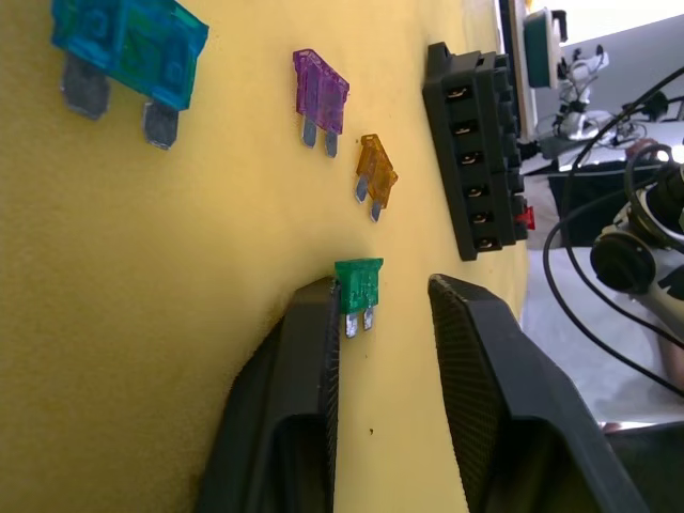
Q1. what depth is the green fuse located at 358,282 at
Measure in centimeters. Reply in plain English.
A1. Looks like 10.5 cm.

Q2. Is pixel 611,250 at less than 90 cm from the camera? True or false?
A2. true

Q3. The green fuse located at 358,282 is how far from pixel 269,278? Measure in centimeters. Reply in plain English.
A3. It's about 2.9 cm.

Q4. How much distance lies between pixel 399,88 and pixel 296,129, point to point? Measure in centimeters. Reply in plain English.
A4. They're about 8.0 cm apart.

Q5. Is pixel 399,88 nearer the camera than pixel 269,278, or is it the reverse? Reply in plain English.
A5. It looks like pixel 269,278 is nearer.

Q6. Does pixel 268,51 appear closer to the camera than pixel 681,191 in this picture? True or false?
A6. true

